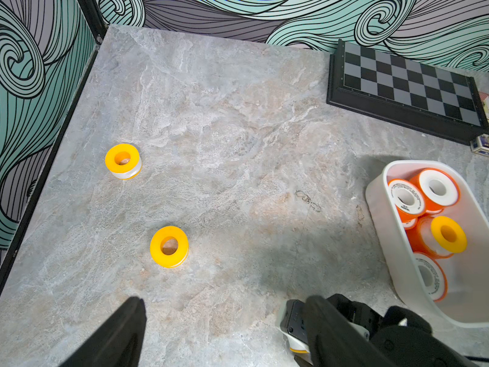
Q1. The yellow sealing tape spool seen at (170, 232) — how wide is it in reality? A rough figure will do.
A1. I'd estimate 0.06 m.

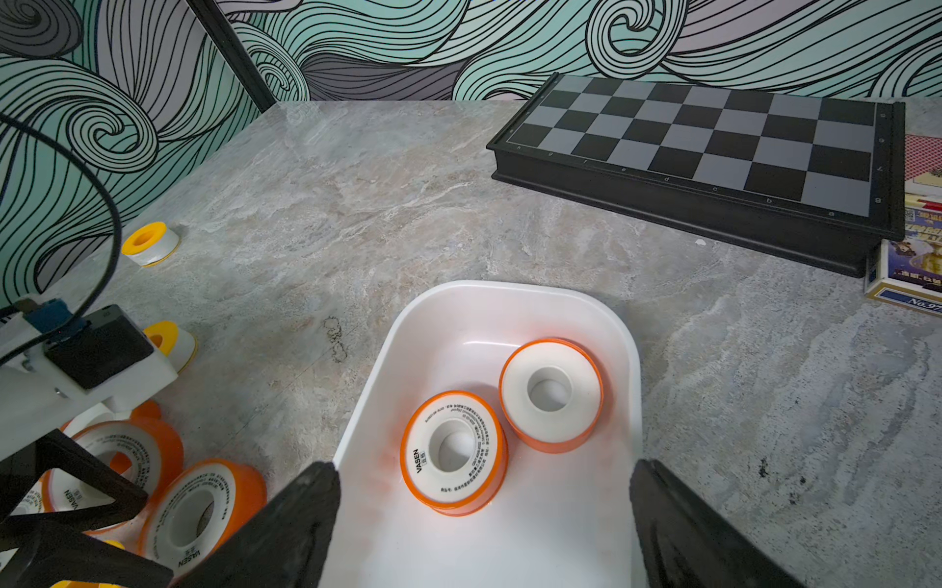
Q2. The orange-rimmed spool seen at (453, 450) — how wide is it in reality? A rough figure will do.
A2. I'd estimate 0.07 m.

